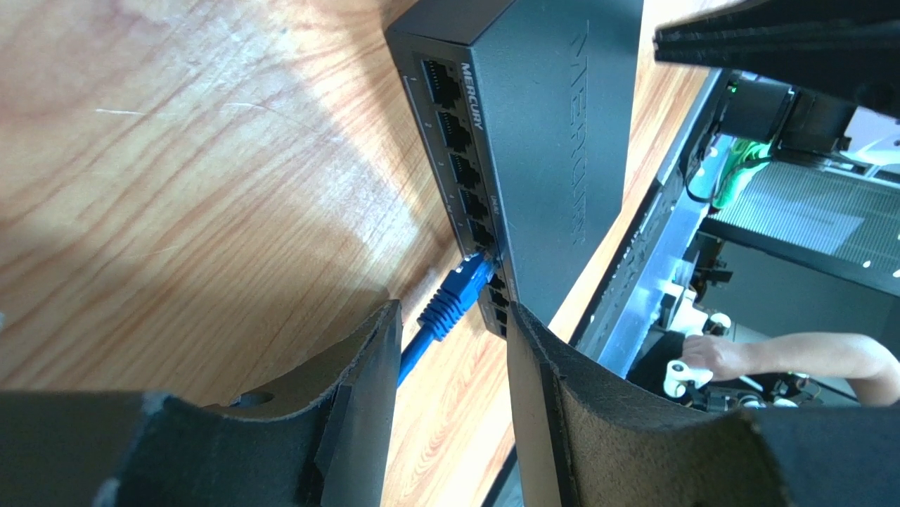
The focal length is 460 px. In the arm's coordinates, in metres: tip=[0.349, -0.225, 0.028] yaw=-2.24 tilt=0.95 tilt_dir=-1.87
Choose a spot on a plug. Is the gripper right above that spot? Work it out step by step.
Plug: pixel (456, 293)
Where the gripper would land: (444, 311)
Error right in the picture ~ 0.005 m
Error up in the picture ~ 0.005 m
Picture right, in the arm's axes = (cos(yaw), sin(yaw)) = (cos(-2.24), sin(-2.24)) = (-0.620, -0.784)
Picture up, in the arm's axes = (-sin(yaw), cos(yaw)) = (0.784, -0.620)
Move = error right * picture right + error up * picture up = 0.005 * (-0.620, -0.784) + 0.005 * (0.784, -0.620) = (0.001, -0.007) m
Target = tip + move = (0.349, -0.225) + (0.001, -0.007) = (0.350, -0.232) m
Length of the move = sqrt(0.001**2 + (-0.007)**2) = 0.007 m
Lined up (within 0.02 m)? 0.007 < 0.02, so yes
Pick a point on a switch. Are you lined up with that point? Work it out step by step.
Switch: pixel (549, 127)
Where the gripper would land: (444, 311)
Error right in the picture ~ 0.039 m
Error up in the picture ~ 0.054 m
Picture right, in the arm's axes = (cos(yaw), sin(yaw)) = (cos(-2.24), sin(-2.24)) = (-0.620, -0.784)
Picture up, in the arm's axes = (-sin(yaw), cos(yaw)) = (0.784, -0.620)
Move = error right * picture right + error up * picture up = 0.039 * (-0.620, -0.784) + 0.054 * (0.784, -0.620) = (0.018, -0.064) m
Target = tip + move = (0.349, -0.225) + (0.018, -0.064) = (0.367, -0.289) m
Length of the move = sqrt(0.018**2 + (-0.064)**2) = 0.066 m
Lined up (within 0.02 m)? 0.066 >= 0.02, so no
